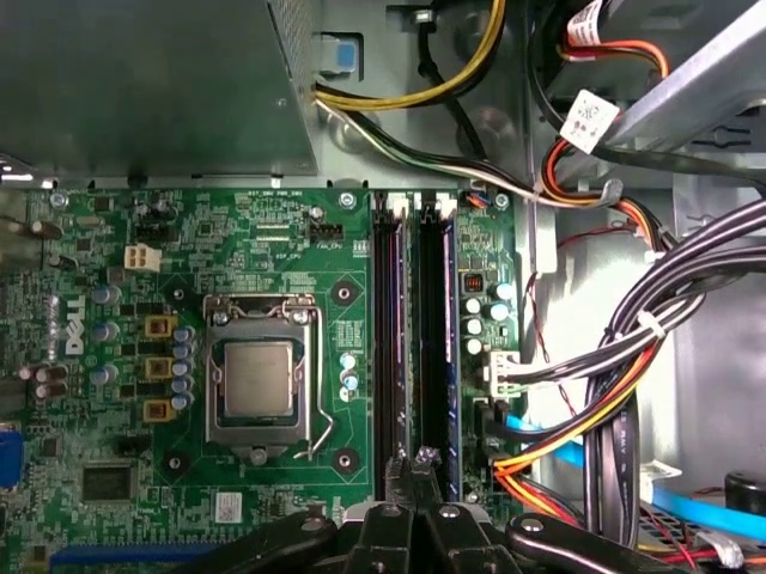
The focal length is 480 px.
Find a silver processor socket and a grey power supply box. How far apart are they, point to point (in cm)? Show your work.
Silver processor socket: at (259, 382), depth ≈ 20.7 cm
Grey power supply box: at (144, 85), depth ≈ 14.4 cm
Gap across the image ≈ 10.4 cm
Depth gap = 20.7 − 14.4 = 6.3 cm
Total distance = √(gap across the image² + depth gap²) = √(10.4² + 6.3²) = 12.2 cm
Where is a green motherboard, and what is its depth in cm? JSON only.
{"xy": [241, 227], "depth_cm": 21.9}
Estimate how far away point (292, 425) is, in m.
0.208
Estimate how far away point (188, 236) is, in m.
0.218
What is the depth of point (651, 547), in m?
0.165
